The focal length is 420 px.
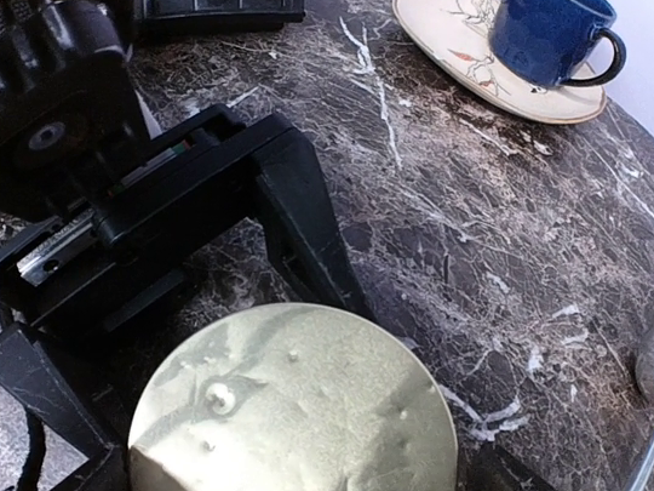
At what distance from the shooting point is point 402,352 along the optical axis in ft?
0.331

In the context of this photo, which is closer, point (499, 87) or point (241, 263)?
point (241, 263)

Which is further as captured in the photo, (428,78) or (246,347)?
(428,78)

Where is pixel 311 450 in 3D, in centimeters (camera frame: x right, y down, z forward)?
(-0.3, 4.7, 8.8)

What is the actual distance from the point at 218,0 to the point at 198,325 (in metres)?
0.218

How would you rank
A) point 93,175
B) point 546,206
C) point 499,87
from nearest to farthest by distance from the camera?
point 93,175
point 546,206
point 499,87

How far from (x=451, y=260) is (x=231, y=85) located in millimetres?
176

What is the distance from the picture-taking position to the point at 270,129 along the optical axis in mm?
127

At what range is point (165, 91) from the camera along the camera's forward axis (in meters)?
0.246

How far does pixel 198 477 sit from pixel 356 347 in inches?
1.97

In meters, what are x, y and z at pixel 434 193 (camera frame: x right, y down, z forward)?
(0.063, -0.030, 0.236)

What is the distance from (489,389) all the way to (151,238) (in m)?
0.164

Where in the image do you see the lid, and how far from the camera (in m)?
(293, 437), 0.089 m

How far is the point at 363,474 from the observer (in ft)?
0.280

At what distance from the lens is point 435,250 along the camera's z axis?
0.216 metres

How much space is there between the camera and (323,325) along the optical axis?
103mm

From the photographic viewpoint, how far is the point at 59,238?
0.114 metres

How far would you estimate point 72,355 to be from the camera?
11.5cm
